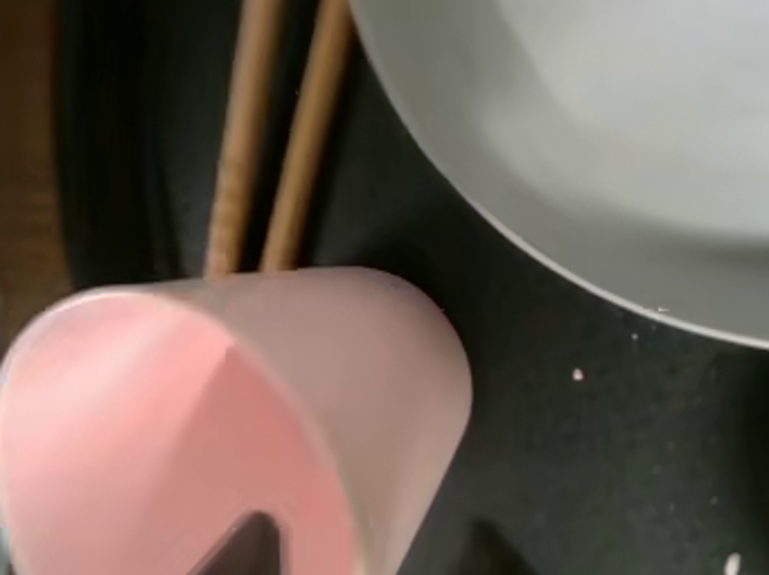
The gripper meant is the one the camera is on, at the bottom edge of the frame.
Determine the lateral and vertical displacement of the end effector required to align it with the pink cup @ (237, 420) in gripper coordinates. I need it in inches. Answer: Move the gripper 1.1 in to the left and 1.0 in down.
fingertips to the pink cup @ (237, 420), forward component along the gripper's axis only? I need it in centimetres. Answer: 6.5 cm ahead.
